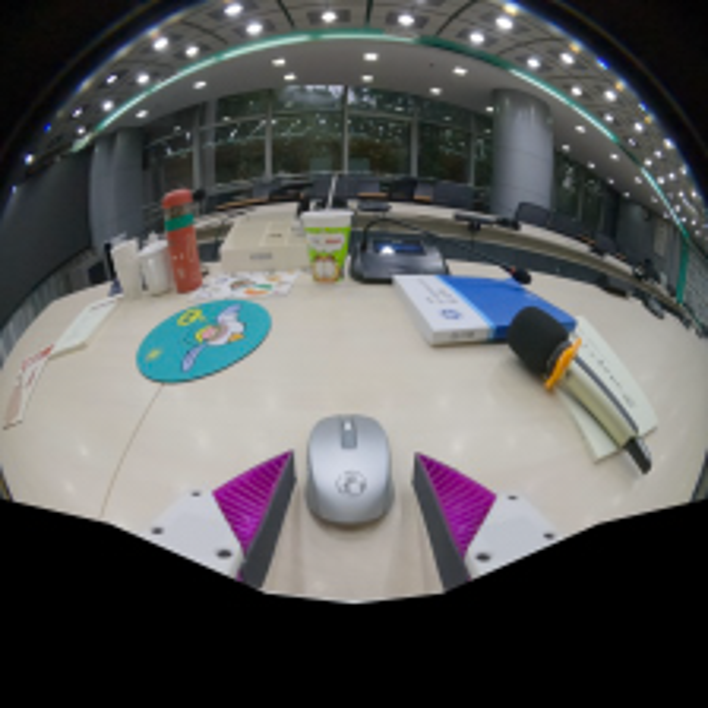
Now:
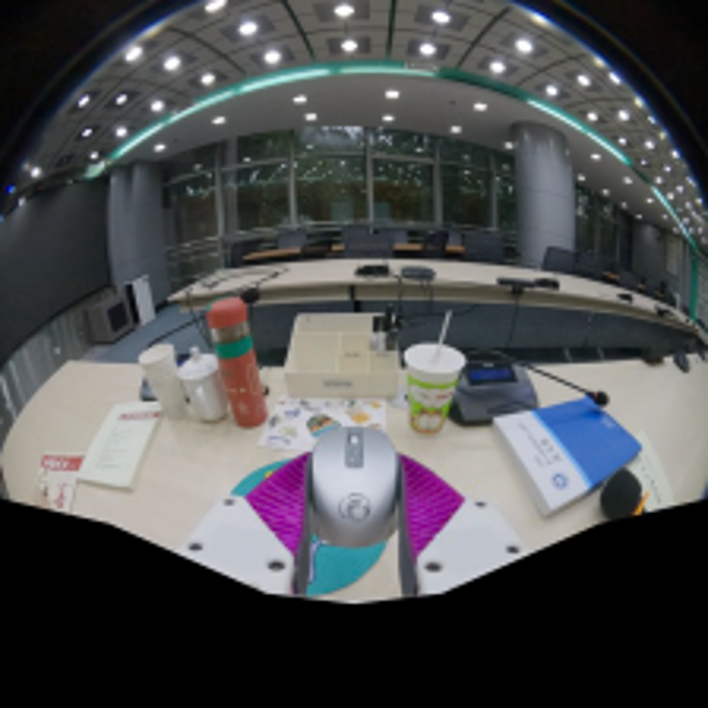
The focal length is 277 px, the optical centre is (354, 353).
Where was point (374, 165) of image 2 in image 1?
[354, 123]
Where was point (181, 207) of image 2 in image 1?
[160, 168]
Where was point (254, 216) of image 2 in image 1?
[232, 174]
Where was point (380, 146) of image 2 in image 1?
[363, 106]
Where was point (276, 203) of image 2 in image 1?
[255, 161]
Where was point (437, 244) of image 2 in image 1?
[405, 193]
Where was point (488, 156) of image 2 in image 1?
[469, 118]
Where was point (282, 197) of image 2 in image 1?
[261, 154]
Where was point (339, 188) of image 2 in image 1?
[319, 145]
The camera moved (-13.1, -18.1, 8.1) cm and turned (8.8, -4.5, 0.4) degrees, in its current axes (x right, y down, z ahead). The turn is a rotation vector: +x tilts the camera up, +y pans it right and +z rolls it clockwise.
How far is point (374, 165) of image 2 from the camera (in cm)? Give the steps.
Match in image 1: (354, 123)
Lens distortion: too large to triangulate
Estimated depth ≈ 417.1 cm
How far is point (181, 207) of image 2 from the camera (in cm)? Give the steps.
Match in image 1: (160, 168)
Lens distortion: too large to triangulate
Estimated depth ≈ 402.0 cm
